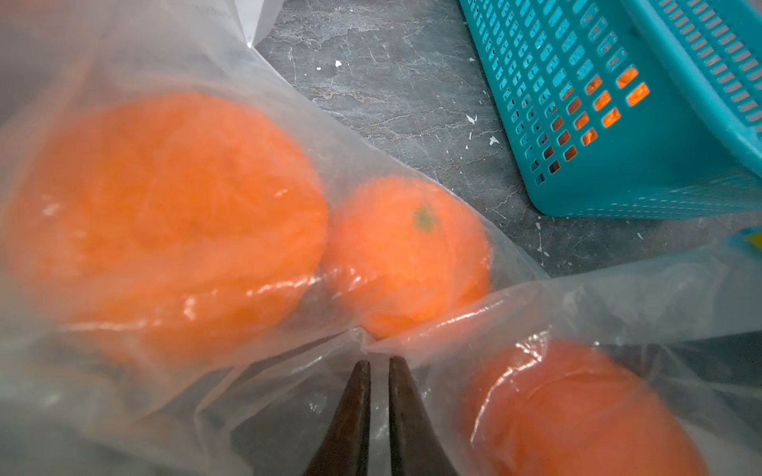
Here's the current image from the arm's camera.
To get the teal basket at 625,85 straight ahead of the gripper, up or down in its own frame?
up
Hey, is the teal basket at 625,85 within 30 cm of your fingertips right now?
yes
